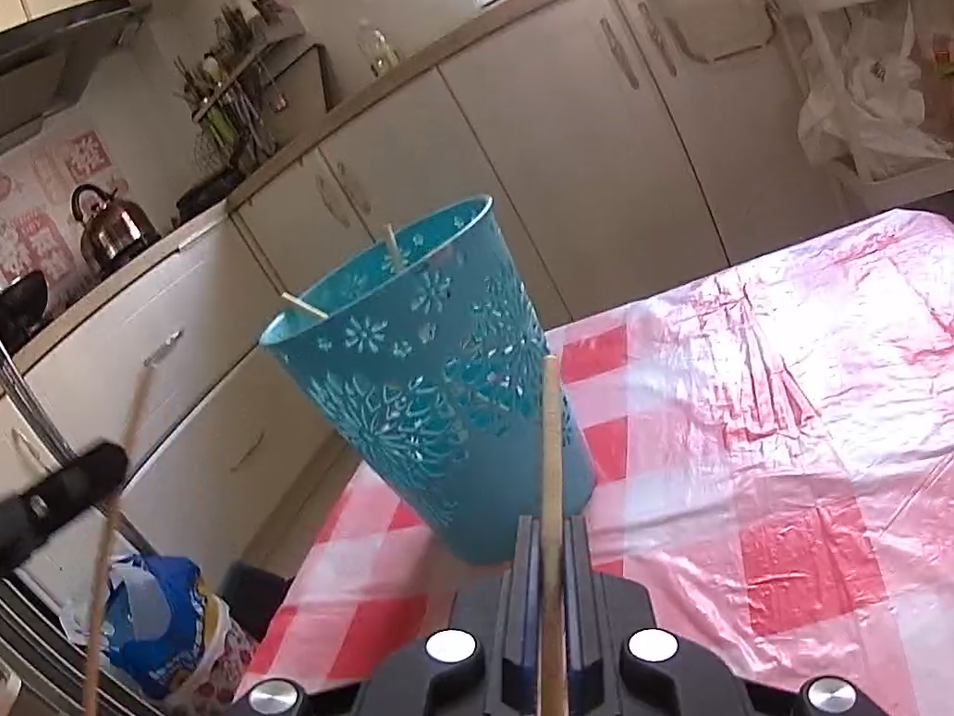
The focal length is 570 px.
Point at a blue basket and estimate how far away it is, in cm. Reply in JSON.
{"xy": [421, 364], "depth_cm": 22.4}
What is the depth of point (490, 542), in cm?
28.5
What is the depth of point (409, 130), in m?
1.07
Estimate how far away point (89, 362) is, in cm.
92.8
